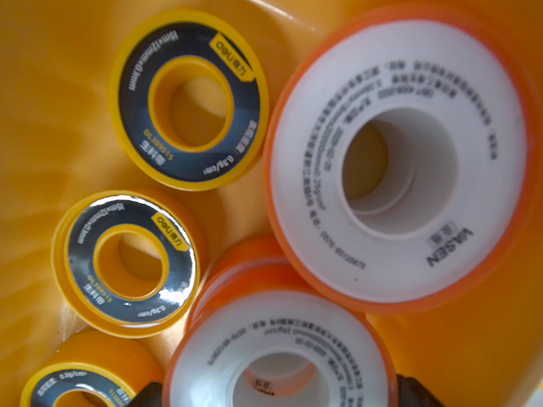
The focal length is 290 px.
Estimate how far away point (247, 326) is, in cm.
8.6
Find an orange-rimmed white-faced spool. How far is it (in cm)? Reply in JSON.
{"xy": [416, 72], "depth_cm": 7.5}
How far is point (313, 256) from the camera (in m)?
0.084
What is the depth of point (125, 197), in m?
0.109
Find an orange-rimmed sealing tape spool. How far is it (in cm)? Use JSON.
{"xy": [130, 303], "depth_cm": 11.9}
